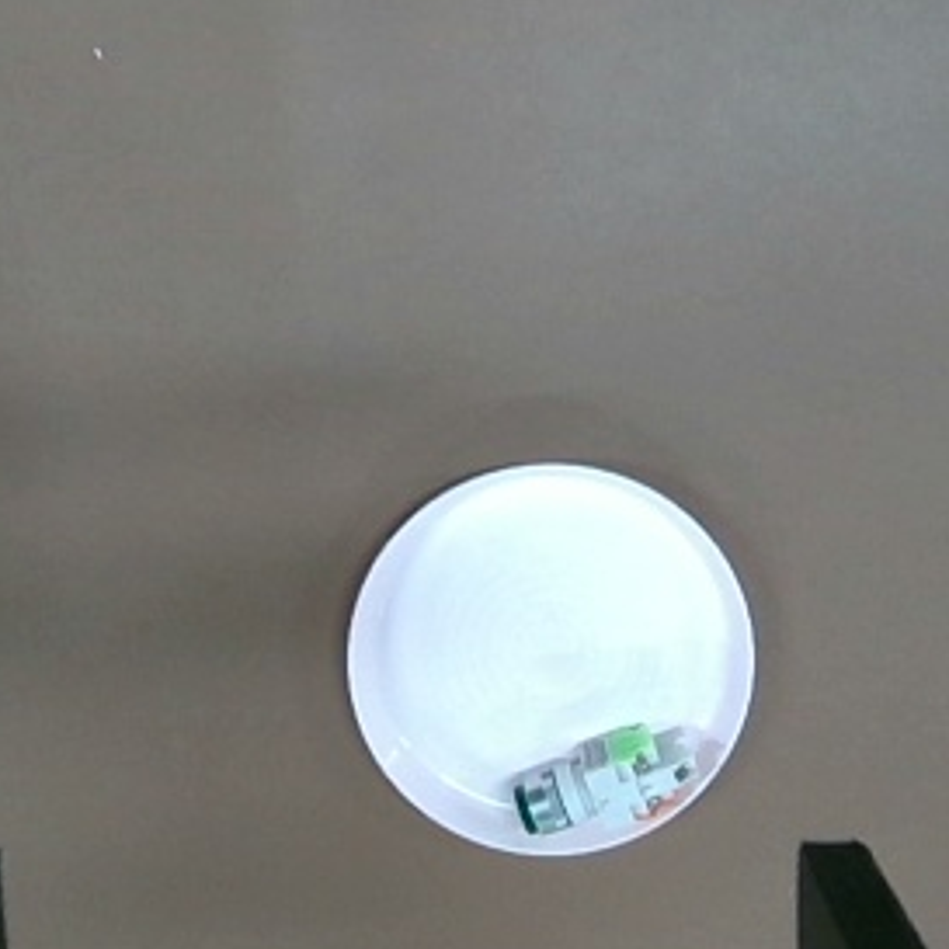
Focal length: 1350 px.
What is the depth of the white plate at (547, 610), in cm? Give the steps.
True span ≈ 18.4 cm
Edge pixels: (349, 658), (752, 658)
Apparent span = 752 - 349 = 403 px
Distance from the camera = focal length * true span / apparent span = 1350 * 18.4 / 403 = 61.6 cm
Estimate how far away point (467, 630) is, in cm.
61.8
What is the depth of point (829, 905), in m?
0.137
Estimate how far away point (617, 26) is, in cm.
59.0
